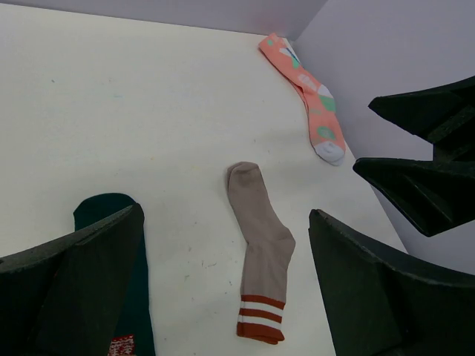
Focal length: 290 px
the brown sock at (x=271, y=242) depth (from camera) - 48 cm
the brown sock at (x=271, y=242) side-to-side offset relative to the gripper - right: 6 cm
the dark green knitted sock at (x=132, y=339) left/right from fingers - left: 11 cm
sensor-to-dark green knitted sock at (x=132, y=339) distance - 33 cm
